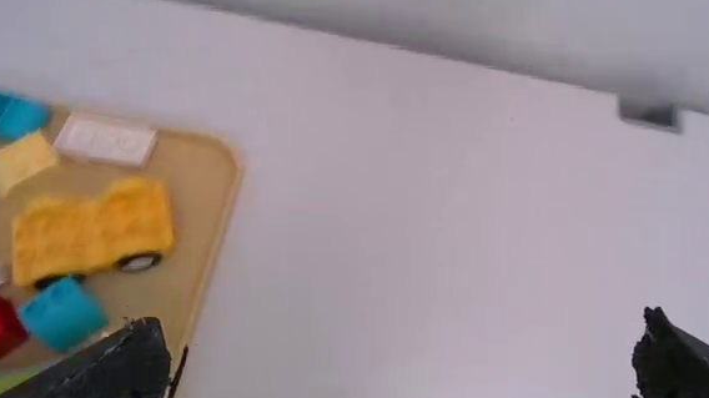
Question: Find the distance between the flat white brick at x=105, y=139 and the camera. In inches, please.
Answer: 14.3 inches

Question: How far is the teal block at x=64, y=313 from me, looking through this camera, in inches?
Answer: 11.5 inches

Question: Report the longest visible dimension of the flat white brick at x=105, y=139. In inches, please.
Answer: 2.7 inches

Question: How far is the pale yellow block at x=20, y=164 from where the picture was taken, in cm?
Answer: 33.4 centimetres

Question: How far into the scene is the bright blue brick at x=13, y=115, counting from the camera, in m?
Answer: 0.349 metres

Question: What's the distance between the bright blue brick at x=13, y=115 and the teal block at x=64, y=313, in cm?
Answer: 15.9 centimetres

